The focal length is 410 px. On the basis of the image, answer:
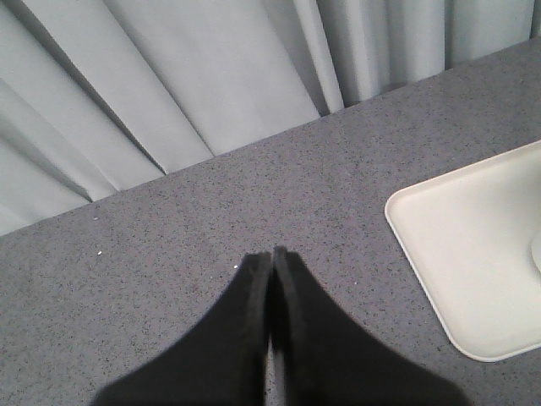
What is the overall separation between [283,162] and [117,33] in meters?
0.29

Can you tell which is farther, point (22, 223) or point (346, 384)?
point (22, 223)

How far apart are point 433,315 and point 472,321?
37 mm

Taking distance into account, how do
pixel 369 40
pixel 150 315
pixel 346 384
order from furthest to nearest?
1. pixel 369 40
2. pixel 150 315
3. pixel 346 384

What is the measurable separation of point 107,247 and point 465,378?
0.51 meters

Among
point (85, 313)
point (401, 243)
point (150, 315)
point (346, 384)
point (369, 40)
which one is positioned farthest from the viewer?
point (369, 40)

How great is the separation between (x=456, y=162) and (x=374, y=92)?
0.673ft

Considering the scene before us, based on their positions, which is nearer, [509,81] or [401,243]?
[401,243]

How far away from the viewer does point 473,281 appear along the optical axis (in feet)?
1.45

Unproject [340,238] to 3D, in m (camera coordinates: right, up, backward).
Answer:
(0.088, -0.068, -0.526)

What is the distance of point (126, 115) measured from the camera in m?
0.59

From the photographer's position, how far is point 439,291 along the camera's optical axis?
1.462 feet

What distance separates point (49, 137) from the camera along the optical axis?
61.7 cm

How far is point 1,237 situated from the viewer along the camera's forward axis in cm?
73.6

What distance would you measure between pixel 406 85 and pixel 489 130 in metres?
0.18

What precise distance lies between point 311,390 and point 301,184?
0.55 metres

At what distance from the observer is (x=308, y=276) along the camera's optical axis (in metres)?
0.10

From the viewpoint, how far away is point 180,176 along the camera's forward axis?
2.279 feet

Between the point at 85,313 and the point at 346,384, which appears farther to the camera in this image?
the point at 85,313

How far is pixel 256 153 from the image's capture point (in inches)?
26.53

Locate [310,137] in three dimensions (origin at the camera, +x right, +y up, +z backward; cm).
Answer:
(6.3, 7.4, -66.0)

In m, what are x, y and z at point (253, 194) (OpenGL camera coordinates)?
(-0.027, -0.016, -0.618)

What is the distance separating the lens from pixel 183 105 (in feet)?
2.09
